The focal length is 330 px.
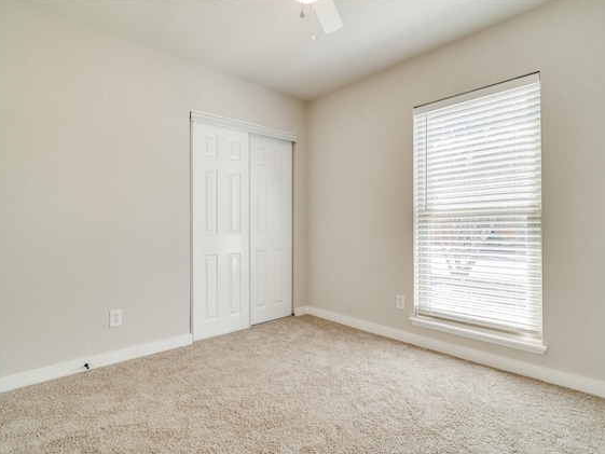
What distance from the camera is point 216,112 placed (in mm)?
3157

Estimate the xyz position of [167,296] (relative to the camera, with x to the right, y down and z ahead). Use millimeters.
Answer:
(-1174, 600, 2851)

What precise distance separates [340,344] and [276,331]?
70 cm

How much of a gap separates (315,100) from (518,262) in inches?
107

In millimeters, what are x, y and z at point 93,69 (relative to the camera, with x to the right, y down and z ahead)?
(-1575, -1185, 2461)

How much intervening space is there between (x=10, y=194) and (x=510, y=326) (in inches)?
139

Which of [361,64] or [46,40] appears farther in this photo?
[361,64]

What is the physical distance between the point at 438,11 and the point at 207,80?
6.60 feet

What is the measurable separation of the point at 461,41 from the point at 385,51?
0.58 metres

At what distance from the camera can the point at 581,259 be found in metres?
2.10

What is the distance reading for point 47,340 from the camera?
7.40 ft

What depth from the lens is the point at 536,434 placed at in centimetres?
168

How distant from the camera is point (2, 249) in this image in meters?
2.10

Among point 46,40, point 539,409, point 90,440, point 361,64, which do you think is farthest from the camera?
point 361,64

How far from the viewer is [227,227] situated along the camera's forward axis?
3269mm

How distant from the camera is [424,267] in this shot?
2.92 metres

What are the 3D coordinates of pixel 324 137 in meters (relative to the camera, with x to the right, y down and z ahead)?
(0.25, -1.04, 3.82)

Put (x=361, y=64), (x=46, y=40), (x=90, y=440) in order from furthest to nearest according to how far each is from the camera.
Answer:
(x=361, y=64) → (x=46, y=40) → (x=90, y=440)

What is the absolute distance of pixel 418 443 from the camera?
1.59 meters

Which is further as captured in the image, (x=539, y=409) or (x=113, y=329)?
(x=113, y=329)

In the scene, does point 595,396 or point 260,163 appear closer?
point 595,396

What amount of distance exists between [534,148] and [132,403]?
10.1 feet

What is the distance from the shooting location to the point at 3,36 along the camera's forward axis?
211 centimetres
